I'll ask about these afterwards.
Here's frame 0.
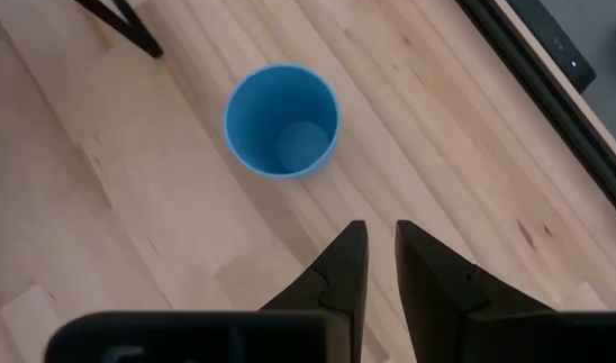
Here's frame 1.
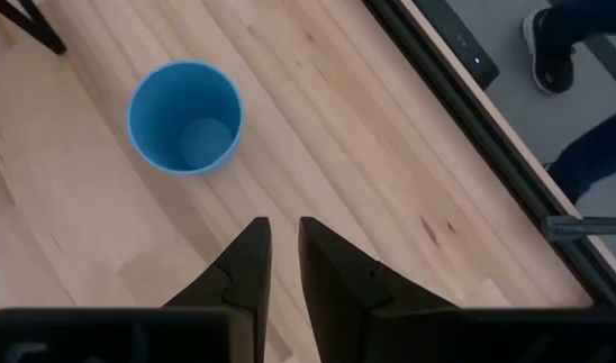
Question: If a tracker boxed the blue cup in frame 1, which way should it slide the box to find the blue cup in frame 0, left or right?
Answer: right

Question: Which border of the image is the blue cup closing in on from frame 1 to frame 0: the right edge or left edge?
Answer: right edge

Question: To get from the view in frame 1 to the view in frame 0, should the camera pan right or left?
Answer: left

